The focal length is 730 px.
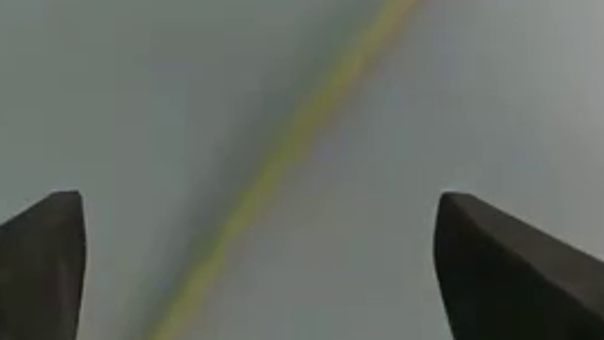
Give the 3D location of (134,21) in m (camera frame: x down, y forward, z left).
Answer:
(-0.026, 0.126, 0.030)

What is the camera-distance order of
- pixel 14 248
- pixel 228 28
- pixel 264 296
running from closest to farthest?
pixel 14 248
pixel 228 28
pixel 264 296

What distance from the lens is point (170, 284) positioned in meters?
0.15

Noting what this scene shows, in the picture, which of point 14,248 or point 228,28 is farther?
point 228,28

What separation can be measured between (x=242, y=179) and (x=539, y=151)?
0.05m

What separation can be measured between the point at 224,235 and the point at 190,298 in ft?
0.05

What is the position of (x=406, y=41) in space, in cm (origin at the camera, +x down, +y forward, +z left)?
(-2.2, 12.7, -1.8)

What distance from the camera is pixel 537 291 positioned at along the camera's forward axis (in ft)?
0.28

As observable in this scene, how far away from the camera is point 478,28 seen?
12.6 centimetres

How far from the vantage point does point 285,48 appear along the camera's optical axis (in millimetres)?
128

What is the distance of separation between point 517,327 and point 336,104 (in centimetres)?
5.5

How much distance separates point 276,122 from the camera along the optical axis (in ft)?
0.44

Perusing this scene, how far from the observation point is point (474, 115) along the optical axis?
0.13m

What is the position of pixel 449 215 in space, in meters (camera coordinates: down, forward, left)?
(0.006, 0.107, -0.020)

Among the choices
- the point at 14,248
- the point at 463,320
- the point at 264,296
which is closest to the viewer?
the point at 14,248

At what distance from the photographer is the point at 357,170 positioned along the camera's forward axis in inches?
5.41

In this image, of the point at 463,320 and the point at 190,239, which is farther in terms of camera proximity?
the point at 190,239

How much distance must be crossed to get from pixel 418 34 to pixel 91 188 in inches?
2.67

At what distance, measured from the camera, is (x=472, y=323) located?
0.10m

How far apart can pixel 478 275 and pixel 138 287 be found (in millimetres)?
77

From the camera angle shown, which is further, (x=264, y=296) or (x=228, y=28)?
(x=264, y=296)

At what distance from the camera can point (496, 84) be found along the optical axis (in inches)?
5.14

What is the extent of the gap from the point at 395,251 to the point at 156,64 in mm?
57
